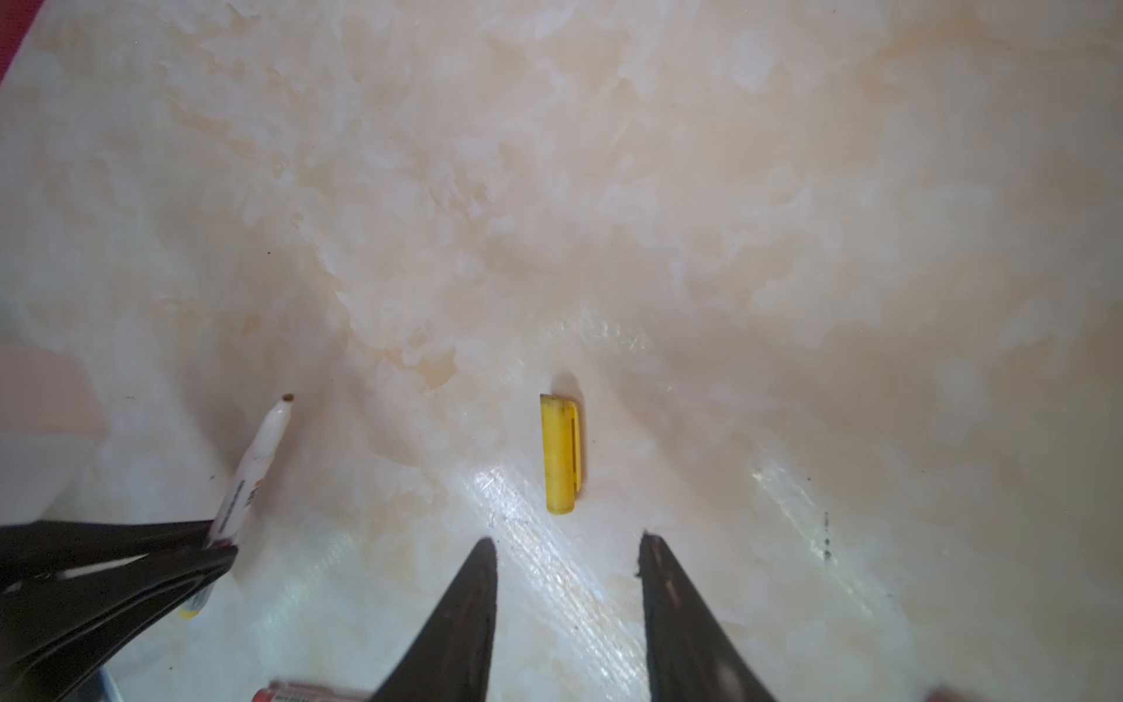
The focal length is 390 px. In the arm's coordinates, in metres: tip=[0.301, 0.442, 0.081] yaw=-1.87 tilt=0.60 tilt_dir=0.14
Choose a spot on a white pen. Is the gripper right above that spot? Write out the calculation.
White pen: at (251, 471)
Spot straight below the gripper: (607, 481)
Error right in the picture ≈ -0.151 m
Error up in the picture ≈ 0.001 m
Picture right, in the arm's axes = (cos(yaw), sin(yaw)) = (cos(-1.87), sin(-1.87)) = (-0.295, -0.956)
Picture up, in the arm's axes = (-sin(yaw), cos(yaw)) = (0.956, -0.295)
Move = error right * picture right + error up * picture up = -0.151 * (-0.295, -0.956) + 0.001 * (0.956, -0.295) = (0.046, 0.144) m
New position = tip + move = (0.301, 0.442) + (0.046, 0.144) = (0.347, 0.586) m
Distance to move = sqrt(0.046^2 + 0.144^2) = 0.151 m
Lined up (within 0.02 m)? 0.151 >= 0.02, so no
